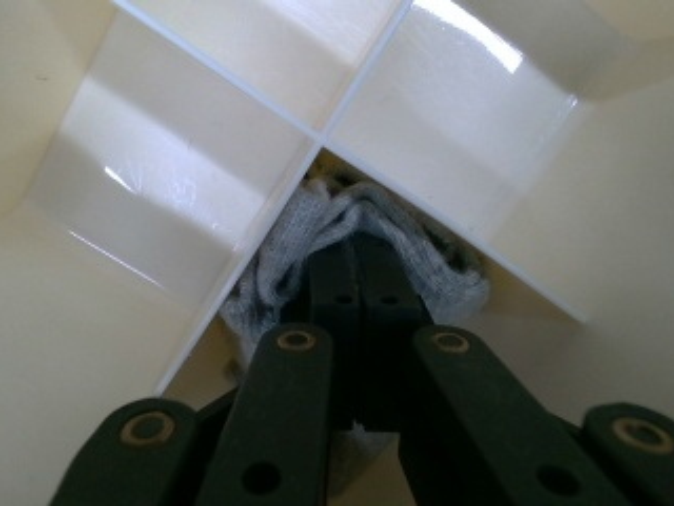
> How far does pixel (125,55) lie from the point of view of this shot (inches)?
4.3 inches.
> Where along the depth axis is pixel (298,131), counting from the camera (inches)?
4.6 inches.
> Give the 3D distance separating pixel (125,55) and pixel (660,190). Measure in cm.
12.0 centimeters.
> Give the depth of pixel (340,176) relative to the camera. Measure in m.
0.107 meters.
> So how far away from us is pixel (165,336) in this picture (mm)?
115 millimeters.
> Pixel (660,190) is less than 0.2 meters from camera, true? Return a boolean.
True
